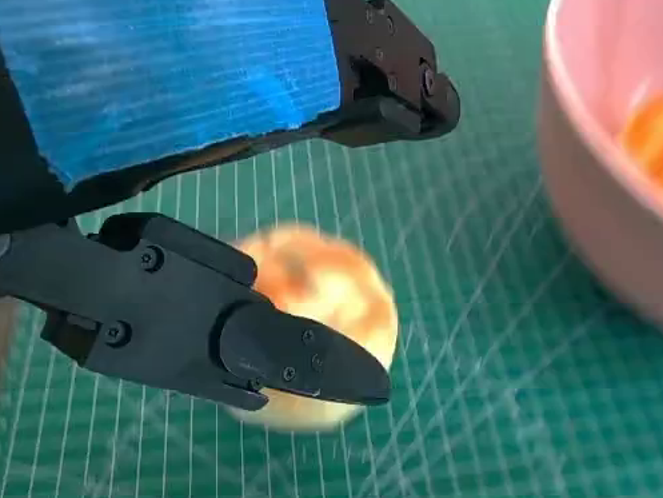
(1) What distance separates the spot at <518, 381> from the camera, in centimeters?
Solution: 21.3
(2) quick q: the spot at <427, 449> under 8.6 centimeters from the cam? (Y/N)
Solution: N
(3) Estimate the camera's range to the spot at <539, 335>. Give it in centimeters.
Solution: 22.5
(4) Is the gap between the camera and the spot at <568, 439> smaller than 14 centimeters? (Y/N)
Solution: N
